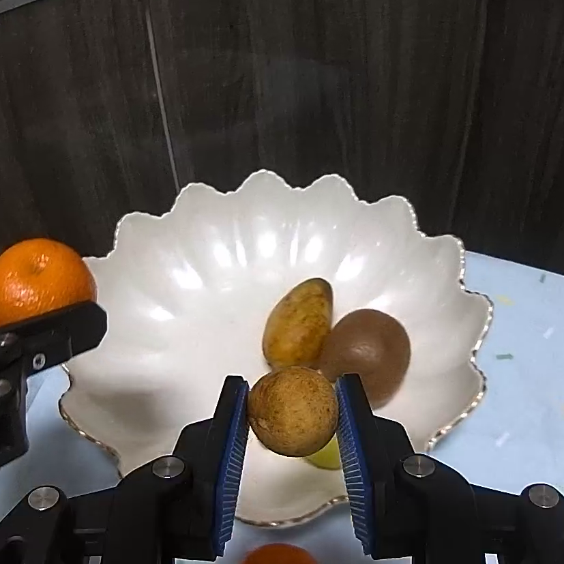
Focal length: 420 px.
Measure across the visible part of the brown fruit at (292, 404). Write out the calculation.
Real size ≈ 2.5 cm
Edges: (292, 366), (292, 457)
Size in the image = 457 − 366 = 91 px
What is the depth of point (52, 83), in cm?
36.6
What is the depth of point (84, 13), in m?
0.330
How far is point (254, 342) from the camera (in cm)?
31.1
